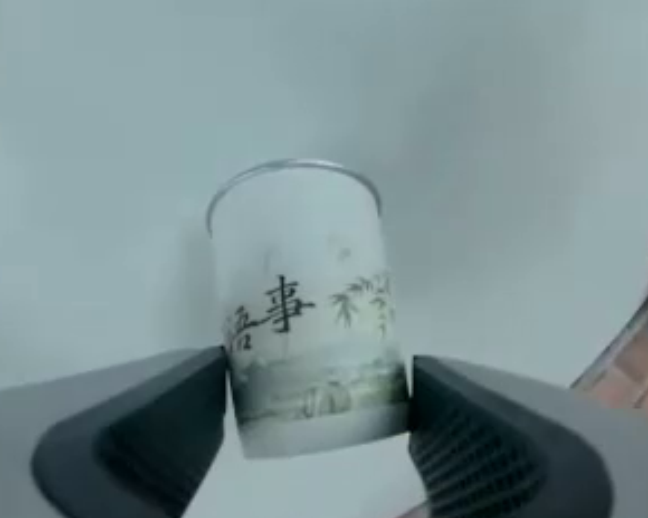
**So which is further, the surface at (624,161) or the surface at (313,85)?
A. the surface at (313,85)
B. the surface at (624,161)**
B. the surface at (624,161)

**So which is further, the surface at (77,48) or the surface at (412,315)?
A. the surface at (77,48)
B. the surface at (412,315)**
B. the surface at (412,315)

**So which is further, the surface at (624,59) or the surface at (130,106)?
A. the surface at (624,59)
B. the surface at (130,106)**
A. the surface at (624,59)

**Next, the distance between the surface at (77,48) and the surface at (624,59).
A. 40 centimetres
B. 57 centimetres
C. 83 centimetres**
A. 40 centimetres

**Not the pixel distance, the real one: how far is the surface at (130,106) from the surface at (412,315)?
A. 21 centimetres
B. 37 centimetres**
A. 21 centimetres

